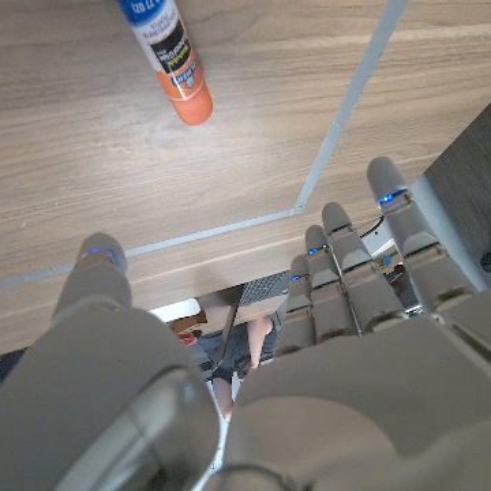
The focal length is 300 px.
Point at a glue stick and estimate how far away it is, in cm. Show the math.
Location: (186, 70)
Endpoints: (152, 65), (189, 46)
Size in pixels = √((189 − 152)² + (65 − 46)²) = 42 px
Actual size ≈ 2.4 cm
Distance = focal length × actual size / size in pixels = 300 × 2.4 / 42 = 17.1 cm
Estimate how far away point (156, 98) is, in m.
0.223
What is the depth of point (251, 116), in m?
0.268
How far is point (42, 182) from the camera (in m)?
0.254
